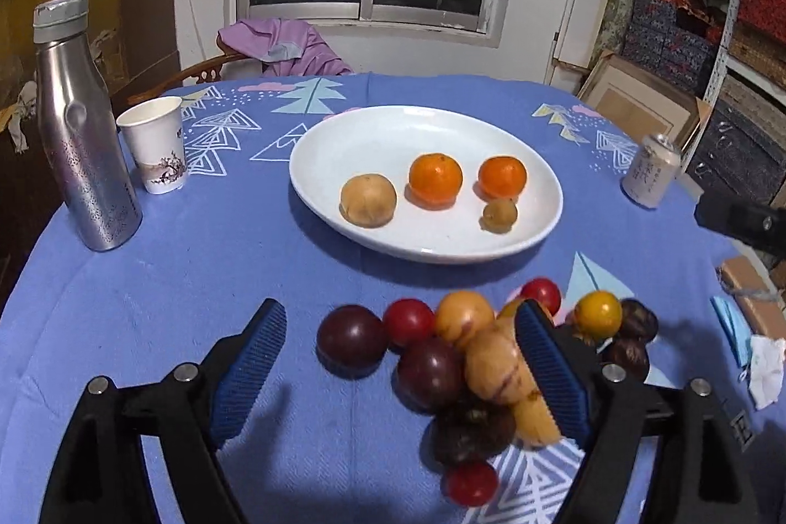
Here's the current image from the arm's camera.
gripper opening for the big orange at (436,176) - 46 mm
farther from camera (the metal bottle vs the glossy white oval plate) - the glossy white oval plate
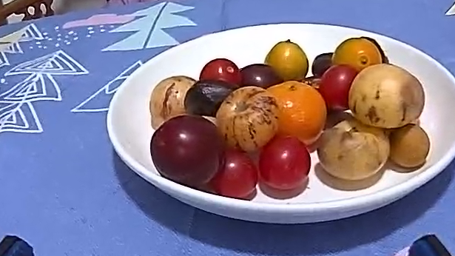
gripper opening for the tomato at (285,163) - 31 mm
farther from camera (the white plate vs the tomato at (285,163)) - the white plate
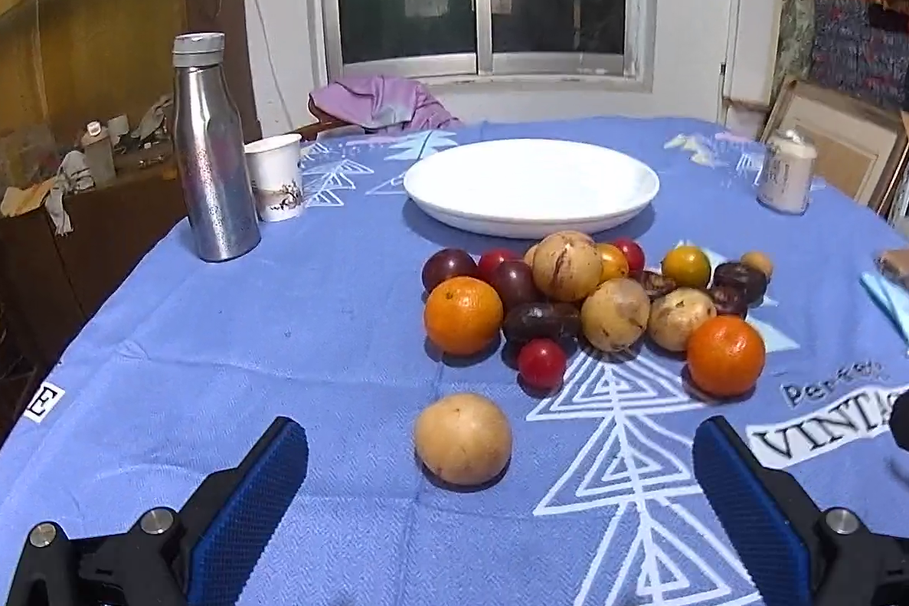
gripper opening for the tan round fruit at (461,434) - 44 mm
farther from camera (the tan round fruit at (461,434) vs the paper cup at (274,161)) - the paper cup
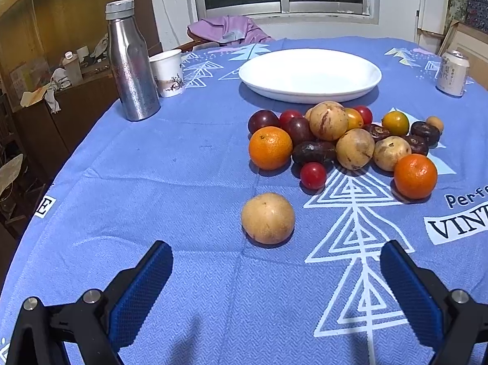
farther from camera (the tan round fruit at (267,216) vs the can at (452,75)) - the can
